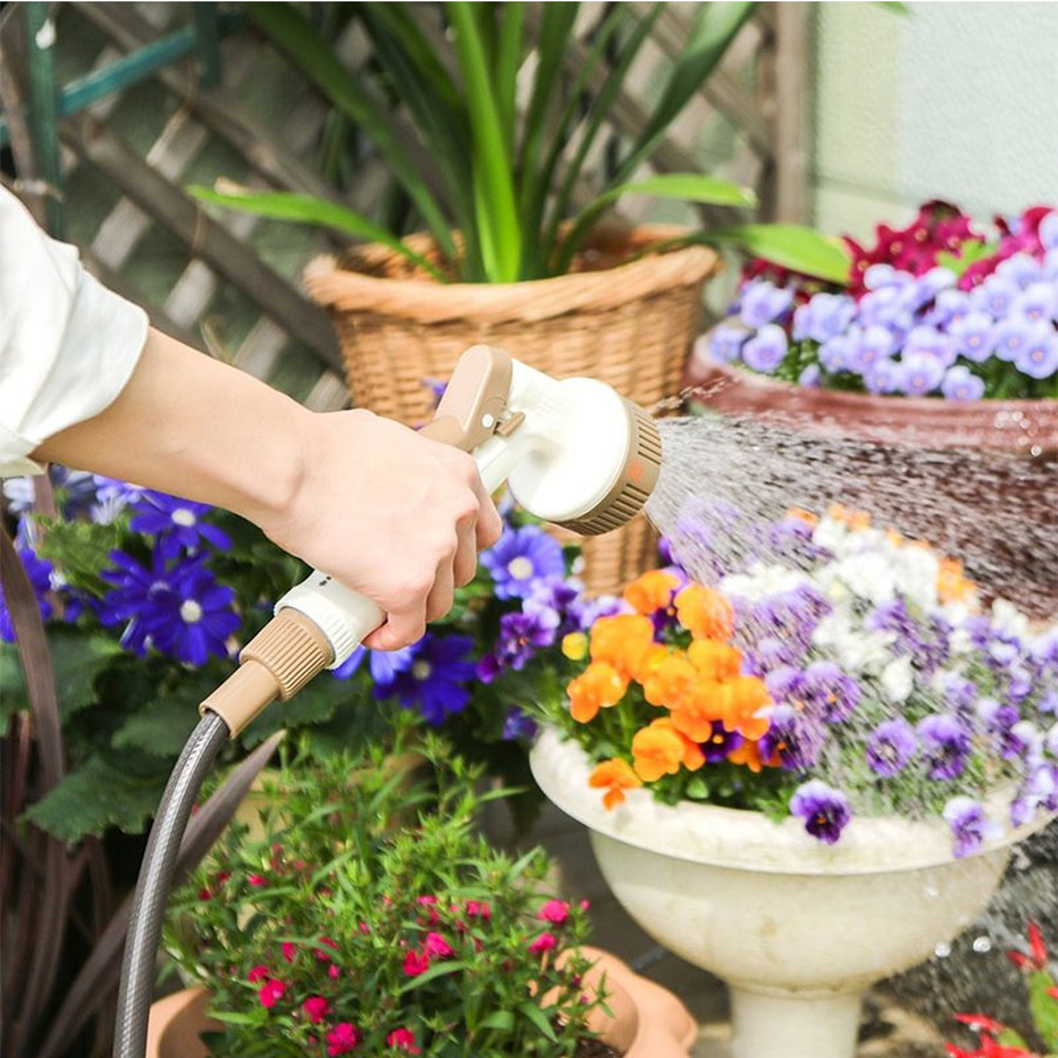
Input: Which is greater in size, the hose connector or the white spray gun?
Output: The white spray gun
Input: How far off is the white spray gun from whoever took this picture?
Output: About 0.96m
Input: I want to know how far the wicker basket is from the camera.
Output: About 1.76m
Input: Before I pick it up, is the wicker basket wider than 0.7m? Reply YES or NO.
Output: NO
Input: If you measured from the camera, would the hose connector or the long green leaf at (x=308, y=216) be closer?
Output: The hose connector
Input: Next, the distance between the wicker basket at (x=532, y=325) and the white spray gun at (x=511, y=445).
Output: About 0.80m
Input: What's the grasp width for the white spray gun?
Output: About 0.08m
